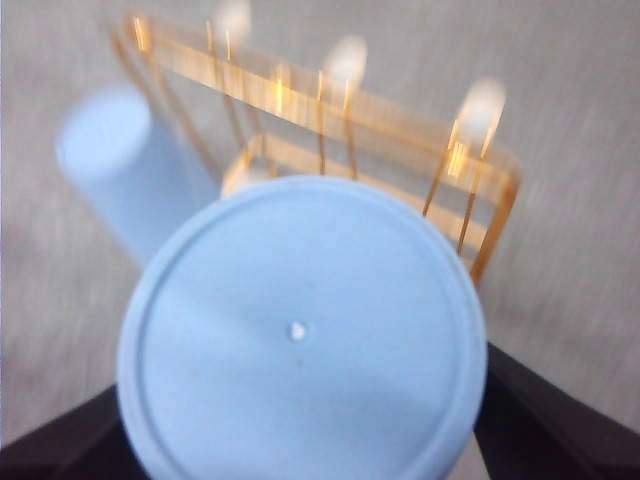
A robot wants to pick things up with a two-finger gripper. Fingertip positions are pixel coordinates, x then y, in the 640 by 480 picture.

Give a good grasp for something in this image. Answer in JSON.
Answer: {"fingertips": [[313, 188], [342, 86]]}

